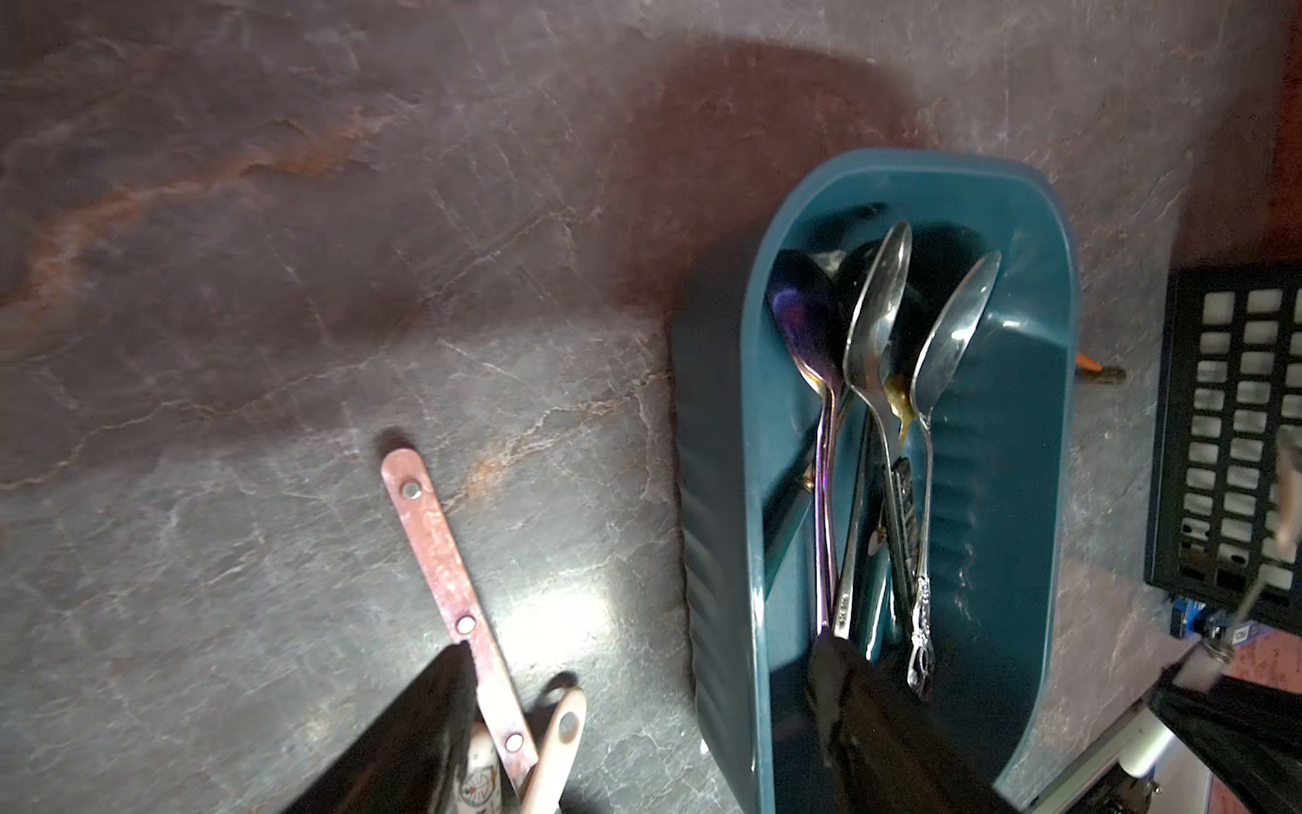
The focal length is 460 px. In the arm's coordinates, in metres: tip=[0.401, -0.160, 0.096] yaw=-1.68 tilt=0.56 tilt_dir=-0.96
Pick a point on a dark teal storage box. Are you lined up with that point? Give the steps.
Dark teal storage box: at (748, 408)
Where the gripper would land: (551, 526)
Offset right in the image: about 0.037 m
Offset up in the image: about 0.046 m
Image right, in the arm's axes = (cos(yaw), sin(yaw)) = (cos(-1.68), sin(-1.68)) = (-0.109, -0.994)
Image up, in the arm's axes = (-sin(yaw), cos(yaw)) = (0.994, -0.109)
Move = offset right * image right + offset up * image up = 0.037 * (-0.109, -0.994) + 0.046 * (0.994, -0.109) = (0.042, -0.042) m
New position = tip + move = (0.401, -0.160) + (0.042, -0.042) = (0.443, -0.202) m
Length of the move = sqrt(0.042^2 + (-0.042)^2) = 0.059 m
Lined up (within 0.02 m)? 0.059 >= 0.02, so no
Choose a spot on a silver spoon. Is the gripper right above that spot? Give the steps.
Silver spoon: at (883, 283)
Where the gripper would land: (551, 526)
Offset right in the image: about 0.115 m
Offset up in the image: about 0.083 m
Image right, in the arm's axes = (cos(yaw), sin(yaw)) = (cos(-1.68), sin(-1.68)) = (-0.109, -0.994)
Image up, in the arm's axes = (-sin(yaw), cos(yaw)) = (0.994, -0.109)
Move = offset right * image right + offset up * image up = 0.115 * (-0.109, -0.994) + 0.083 * (0.994, -0.109) = (0.070, -0.123) m
New position = tip + move = (0.401, -0.160) + (0.070, -0.123) = (0.471, -0.283) m
Length of the move = sqrt(0.070^2 + (-0.123)^2) = 0.142 m
Lined up (within 0.02 m)? 0.142 >= 0.02, so no
